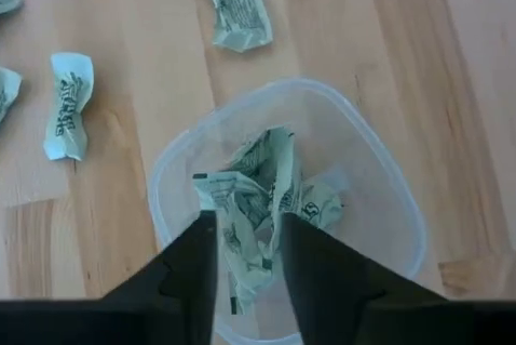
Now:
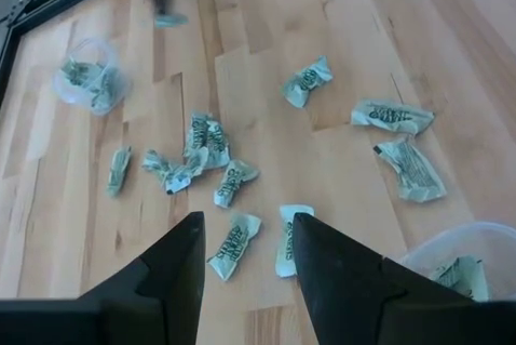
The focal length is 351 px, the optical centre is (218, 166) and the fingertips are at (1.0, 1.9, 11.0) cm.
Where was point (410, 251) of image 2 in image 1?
[210, 118]
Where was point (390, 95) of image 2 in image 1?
out of view
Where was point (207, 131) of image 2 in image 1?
out of view
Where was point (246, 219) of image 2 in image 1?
[3, 75]
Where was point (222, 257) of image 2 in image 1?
out of view
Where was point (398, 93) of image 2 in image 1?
out of view
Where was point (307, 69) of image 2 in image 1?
out of view
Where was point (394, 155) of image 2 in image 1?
out of view
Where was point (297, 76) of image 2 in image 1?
out of view
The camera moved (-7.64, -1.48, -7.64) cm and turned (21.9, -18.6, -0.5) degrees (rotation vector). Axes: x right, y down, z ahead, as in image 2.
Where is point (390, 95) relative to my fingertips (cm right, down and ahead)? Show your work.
Same point in image 1: out of view, so can't triangulate
Depth by eye ≈ 29.9 cm
Right of the camera ≈ 14.8 cm
Down from the camera ≈ -6.1 cm
From the fingertips = (right, down, depth) − fingertips = (14.8, -6.1, 29.9) − (1.0, 1.9, 11.0) = (13.8, -8.0, 18.9) cm
Between the fingers? no
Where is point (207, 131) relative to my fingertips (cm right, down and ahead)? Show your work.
Same point in image 1: out of view, so can't triangulate
Depth by eye ≈ 36.3 cm
Right of the camera = (x − centre x) × depth / focal length = (207 − 218) × 36.3 / 351 = -1.1 cm
Down from the camera = (y − centre y) × depth / focal length = (131 − 166) × 36.3 / 351 = -3.6 cm
From the fingertips = (right, down, depth) − fingertips = (-1.1, -3.6, 36.3) − (1.0, 1.9, 11.0) = (-2.1, -5.5, 25.3) cm
Between the fingers? no
